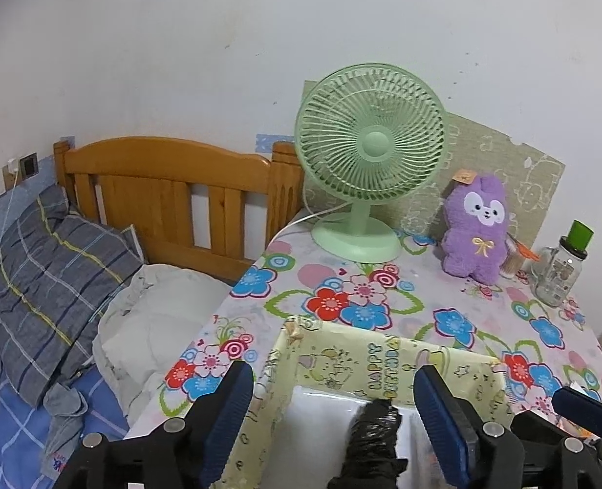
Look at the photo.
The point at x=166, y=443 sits 6.2 cm from the camera.
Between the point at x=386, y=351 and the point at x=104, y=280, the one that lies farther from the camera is the point at x=104, y=280.
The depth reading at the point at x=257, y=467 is 15.7 cm.
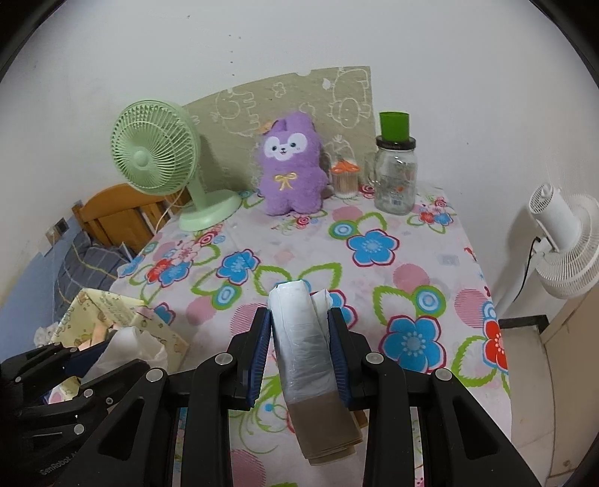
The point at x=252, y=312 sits 29.5 cm from the camera.
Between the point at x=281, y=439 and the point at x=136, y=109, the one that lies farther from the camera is the point at x=136, y=109.
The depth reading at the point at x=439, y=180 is 46.2 cm.
